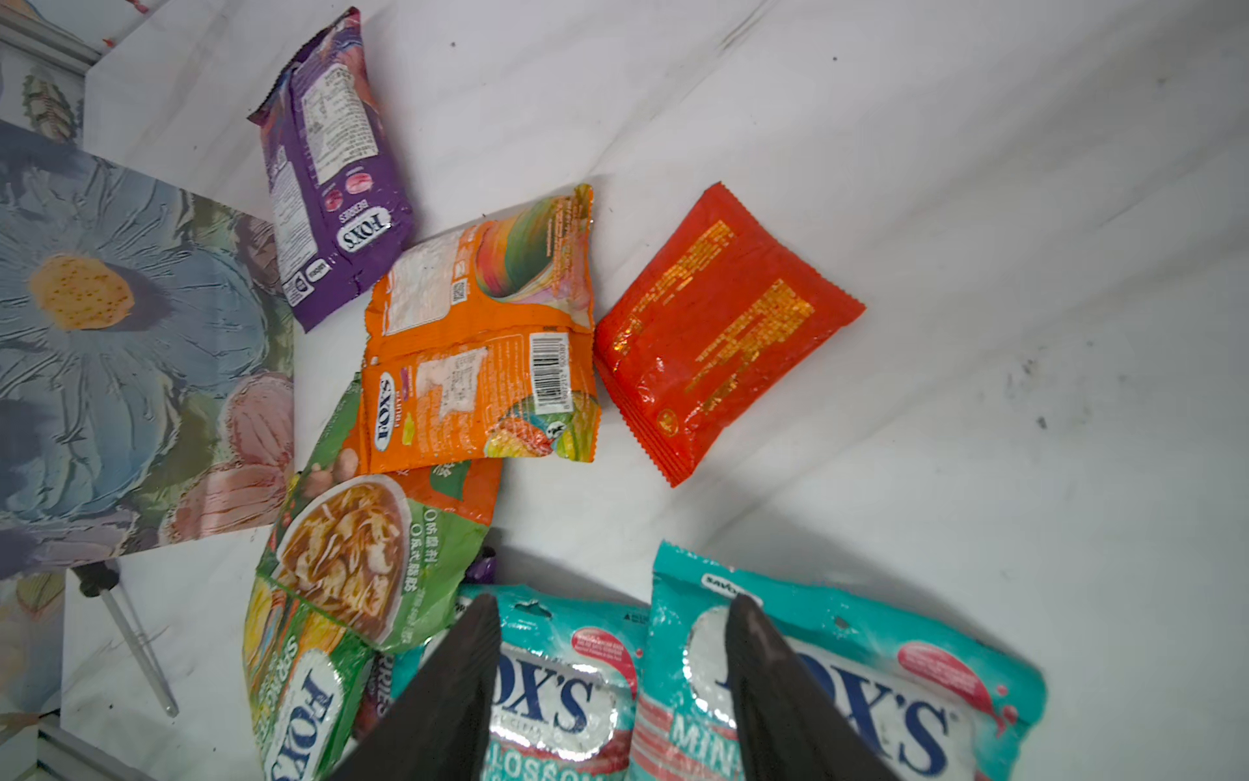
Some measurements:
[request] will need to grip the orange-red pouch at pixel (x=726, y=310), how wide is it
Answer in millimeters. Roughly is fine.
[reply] 100 mm.
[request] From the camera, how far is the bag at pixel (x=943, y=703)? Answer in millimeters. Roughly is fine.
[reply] 149 mm.
